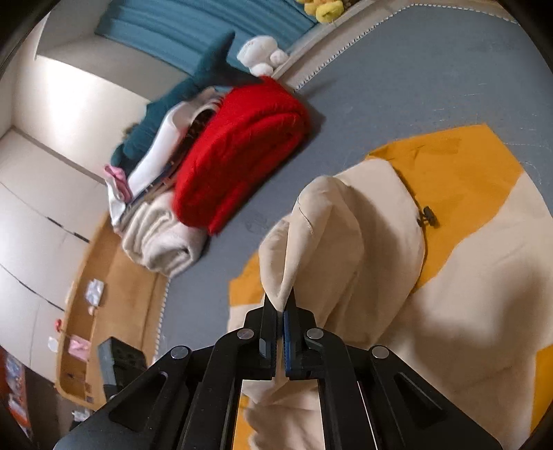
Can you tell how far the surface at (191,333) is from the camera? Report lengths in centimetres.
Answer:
around 63.8 centimetres
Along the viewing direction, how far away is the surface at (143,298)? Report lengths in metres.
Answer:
around 1.019 metres
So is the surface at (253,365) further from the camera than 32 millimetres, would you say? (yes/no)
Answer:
yes
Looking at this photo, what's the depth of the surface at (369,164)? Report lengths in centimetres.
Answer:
around 25.8 centimetres
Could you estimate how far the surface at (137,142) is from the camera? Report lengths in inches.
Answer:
around 28.0 inches
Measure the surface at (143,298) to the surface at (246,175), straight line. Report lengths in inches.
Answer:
around 37.8 inches
